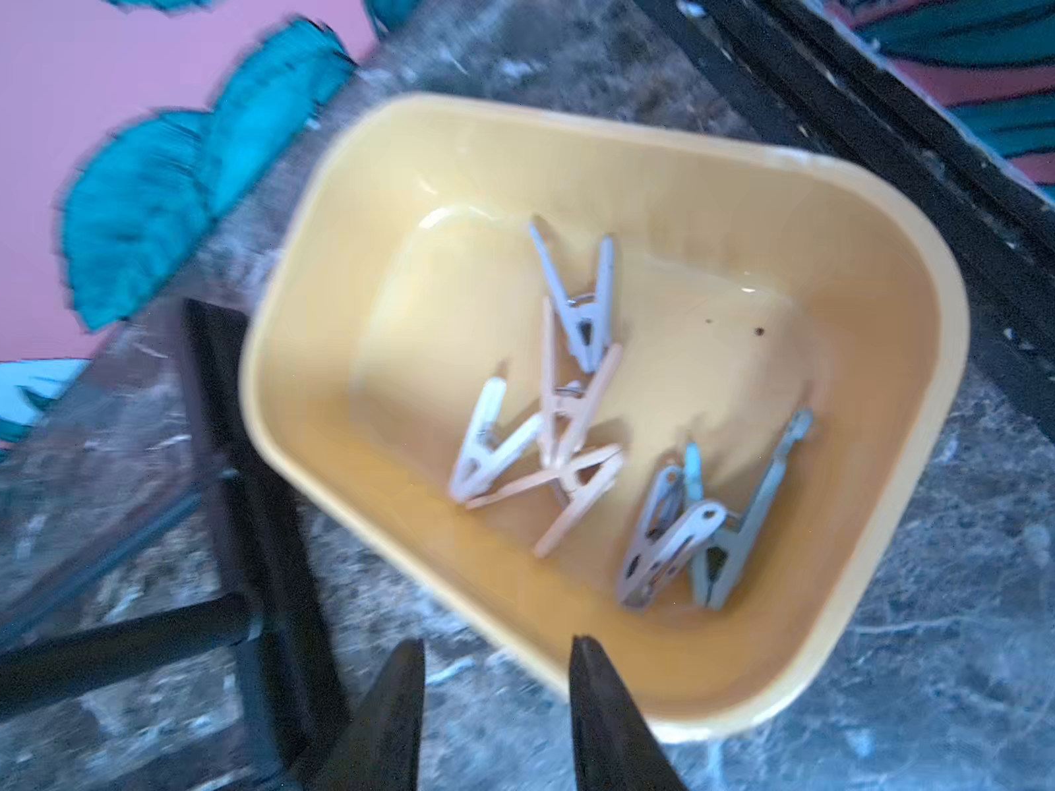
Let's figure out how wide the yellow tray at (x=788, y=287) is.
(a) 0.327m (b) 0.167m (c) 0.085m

b

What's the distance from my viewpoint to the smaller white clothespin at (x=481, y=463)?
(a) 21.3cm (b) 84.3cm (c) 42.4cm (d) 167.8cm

a

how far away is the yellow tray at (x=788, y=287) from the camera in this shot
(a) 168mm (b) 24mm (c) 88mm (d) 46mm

a

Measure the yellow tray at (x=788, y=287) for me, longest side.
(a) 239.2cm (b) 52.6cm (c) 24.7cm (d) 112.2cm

c

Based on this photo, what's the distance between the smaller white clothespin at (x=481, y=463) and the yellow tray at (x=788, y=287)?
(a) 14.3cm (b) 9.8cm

a

